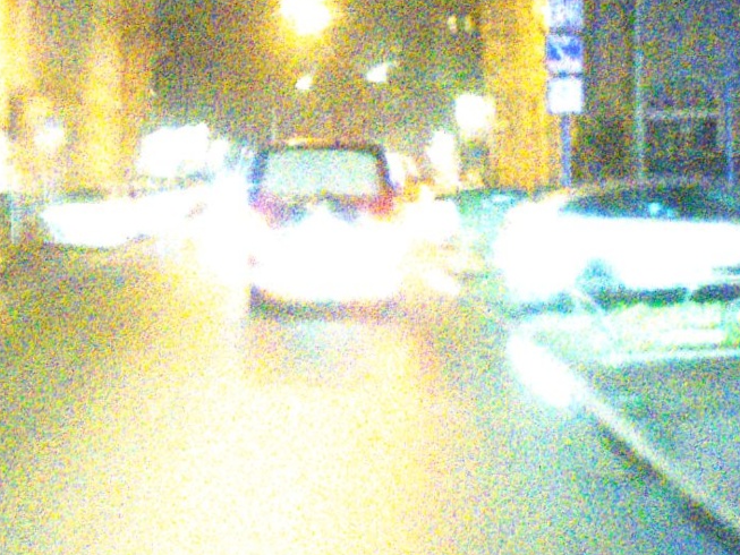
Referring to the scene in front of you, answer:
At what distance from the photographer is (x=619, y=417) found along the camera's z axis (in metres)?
12.5

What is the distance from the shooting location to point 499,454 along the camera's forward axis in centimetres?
1059

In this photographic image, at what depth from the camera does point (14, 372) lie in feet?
50.2

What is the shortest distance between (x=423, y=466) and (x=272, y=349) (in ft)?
22.9

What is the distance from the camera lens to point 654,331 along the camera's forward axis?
1665 cm

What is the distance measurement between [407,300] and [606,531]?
12.6m

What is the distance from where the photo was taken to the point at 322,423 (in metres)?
12.0

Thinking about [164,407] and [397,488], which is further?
[164,407]

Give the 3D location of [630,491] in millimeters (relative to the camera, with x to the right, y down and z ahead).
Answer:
(1360, 1060, 9628)

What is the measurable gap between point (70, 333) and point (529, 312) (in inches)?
224

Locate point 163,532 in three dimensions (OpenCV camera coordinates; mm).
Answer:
(-906, 1067, 8088)

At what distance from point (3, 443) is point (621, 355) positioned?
21.3ft

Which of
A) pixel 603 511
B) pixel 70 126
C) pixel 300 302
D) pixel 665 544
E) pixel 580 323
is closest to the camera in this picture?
pixel 665 544

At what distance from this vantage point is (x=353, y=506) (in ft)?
29.3

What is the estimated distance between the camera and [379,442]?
11099 millimetres

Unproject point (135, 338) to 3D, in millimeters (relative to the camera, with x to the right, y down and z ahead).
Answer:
(-2269, 556, 17757)

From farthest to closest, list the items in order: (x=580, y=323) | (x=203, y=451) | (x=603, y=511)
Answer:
(x=580, y=323) → (x=203, y=451) → (x=603, y=511)

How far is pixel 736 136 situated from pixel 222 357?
28173 millimetres

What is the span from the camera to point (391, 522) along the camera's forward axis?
8.68m

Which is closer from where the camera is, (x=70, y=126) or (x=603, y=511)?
(x=603, y=511)

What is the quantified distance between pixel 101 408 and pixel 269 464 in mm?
2758

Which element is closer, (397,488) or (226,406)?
(397,488)

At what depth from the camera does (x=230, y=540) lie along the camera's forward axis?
26.3 feet
